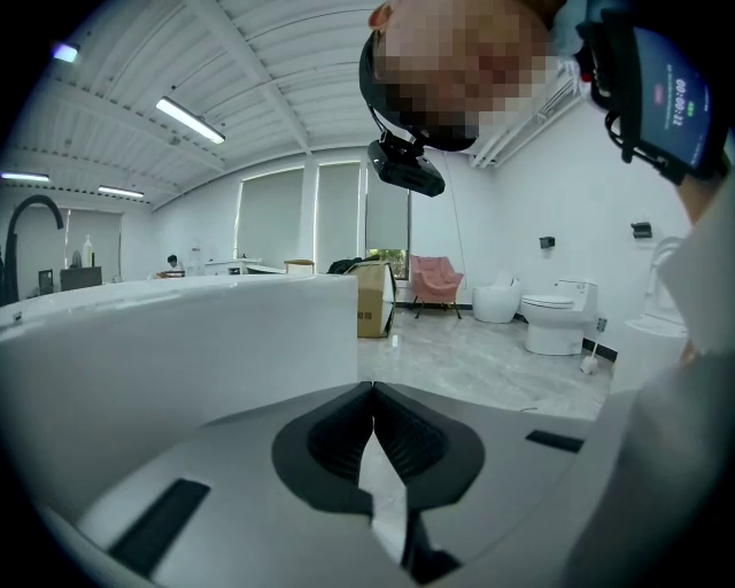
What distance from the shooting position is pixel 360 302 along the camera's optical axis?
4.521 ft

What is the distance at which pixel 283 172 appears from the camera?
2.681m

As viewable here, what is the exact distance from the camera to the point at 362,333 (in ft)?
4.742

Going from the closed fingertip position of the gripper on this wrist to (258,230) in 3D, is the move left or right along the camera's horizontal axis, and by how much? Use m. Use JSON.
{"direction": "left", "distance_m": 2.099}

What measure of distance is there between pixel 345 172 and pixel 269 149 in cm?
152.4

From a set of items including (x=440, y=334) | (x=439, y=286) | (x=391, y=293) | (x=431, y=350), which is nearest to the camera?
(x=431, y=350)

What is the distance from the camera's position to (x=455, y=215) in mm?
2490

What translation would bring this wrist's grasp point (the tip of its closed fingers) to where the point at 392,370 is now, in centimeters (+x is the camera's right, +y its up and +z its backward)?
(12.8, -39.6, -86.9)

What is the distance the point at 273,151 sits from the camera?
2338 mm

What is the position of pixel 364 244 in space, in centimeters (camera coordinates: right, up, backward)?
(-7.9, 84.0, -277.0)

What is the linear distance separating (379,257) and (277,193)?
2587 mm

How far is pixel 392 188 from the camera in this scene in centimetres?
264.7

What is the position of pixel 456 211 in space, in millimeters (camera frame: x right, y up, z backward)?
(1413, 1355, -2481)

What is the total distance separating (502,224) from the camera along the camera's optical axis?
2323mm

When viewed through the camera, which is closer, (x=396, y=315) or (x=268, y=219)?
(x=396, y=315)

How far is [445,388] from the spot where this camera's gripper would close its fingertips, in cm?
88.3

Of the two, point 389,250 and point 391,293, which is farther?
point 389,250

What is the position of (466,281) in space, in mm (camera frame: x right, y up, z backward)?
(1589, 216, -2605)

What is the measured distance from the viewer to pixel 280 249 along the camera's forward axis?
2.861m

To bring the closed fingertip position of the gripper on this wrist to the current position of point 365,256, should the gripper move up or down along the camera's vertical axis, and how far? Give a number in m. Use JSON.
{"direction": "up", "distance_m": 0.695}

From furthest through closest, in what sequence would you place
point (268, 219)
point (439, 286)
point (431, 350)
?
point (268, 219), point (439, 286), point (431, 350)

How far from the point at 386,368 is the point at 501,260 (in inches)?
106.86

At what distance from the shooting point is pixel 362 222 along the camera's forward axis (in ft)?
8.950

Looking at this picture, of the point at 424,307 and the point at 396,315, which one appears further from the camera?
the point at 424,307

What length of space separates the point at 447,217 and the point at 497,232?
929 mm

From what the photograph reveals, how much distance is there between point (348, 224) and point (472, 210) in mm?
2080

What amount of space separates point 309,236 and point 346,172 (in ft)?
4.242
